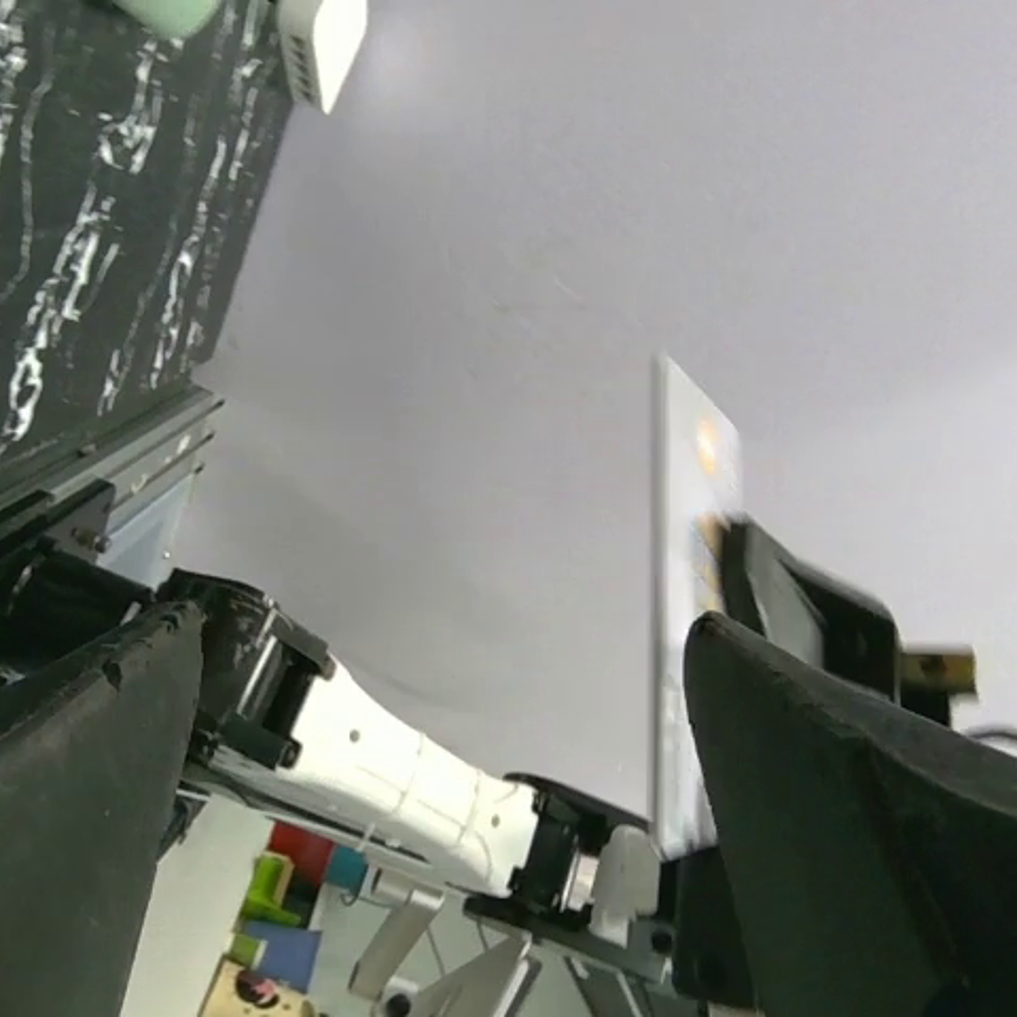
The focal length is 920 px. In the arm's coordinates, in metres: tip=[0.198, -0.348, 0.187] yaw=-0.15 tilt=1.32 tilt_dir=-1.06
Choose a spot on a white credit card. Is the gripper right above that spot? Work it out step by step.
White credit card: pixel (696, 482)
Spot straight below the gripper: left of the image
Gap right in the image ~ 0.037 m
Gap up in the image ~ -0.035 m
Image right, in the arm's axes = (cos(yaw), sin(yaw)) = (cos(-0.15), sin(-0.15)) = (0.989, -0.149)
Image up, in the arm's axes = (-sin(yaw), cos(yaw)) = (0.149, 0.989)
Move = gap right * image right + gap up * image up = 0.037 * (0.989, -0.149) + (-0.035) * (0.149, 0.989) = (0.031, -0.040) m
Target = tip + move = (0.198, -0.348) + (0.031, -0.040) = (0.229, -0.388) m
Length of the move = sqrt(0.031**2 + (-0.040)**2) = 0.051 m
Lined up (within 0.02 m)? 0.051 >= 0.02, so no
